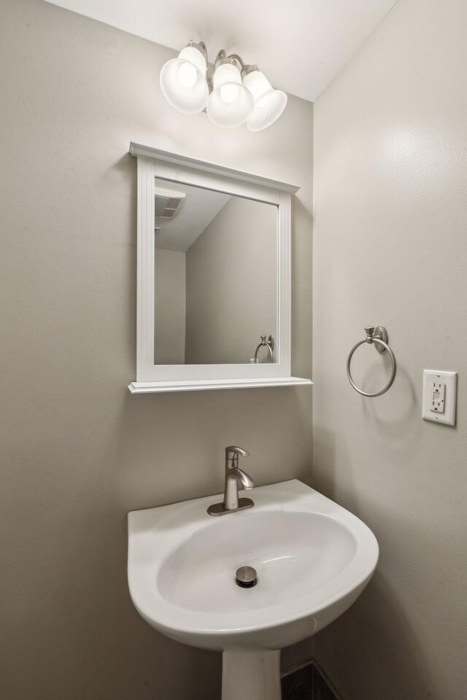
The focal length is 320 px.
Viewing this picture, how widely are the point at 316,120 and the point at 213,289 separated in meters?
0.79

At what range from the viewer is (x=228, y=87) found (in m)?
0.94

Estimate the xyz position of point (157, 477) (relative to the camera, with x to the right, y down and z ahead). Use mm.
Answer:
(-235, 396, 1007)

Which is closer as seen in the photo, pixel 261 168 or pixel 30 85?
pixel 30 85

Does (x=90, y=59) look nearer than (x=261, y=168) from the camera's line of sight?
Yes

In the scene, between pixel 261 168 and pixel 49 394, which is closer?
pixel 49 394

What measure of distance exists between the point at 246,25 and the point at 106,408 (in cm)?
121

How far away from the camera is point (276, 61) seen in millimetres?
1073

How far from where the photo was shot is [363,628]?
1.00 metres

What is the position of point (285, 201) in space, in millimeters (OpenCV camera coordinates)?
(189, -538, 1174)

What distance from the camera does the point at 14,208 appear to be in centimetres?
85

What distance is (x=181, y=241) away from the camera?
1016 mm

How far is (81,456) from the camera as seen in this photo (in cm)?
92

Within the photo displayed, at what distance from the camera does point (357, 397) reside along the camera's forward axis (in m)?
1.04

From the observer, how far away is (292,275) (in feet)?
4.02

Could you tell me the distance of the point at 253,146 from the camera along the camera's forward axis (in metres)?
1.14

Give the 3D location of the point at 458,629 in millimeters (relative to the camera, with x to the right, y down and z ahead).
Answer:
(513, 638, 738)

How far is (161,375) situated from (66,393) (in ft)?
0.87

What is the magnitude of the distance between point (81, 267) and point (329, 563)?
108 cm

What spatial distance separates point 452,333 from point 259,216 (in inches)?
28.3

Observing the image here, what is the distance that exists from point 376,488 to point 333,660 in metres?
0.66
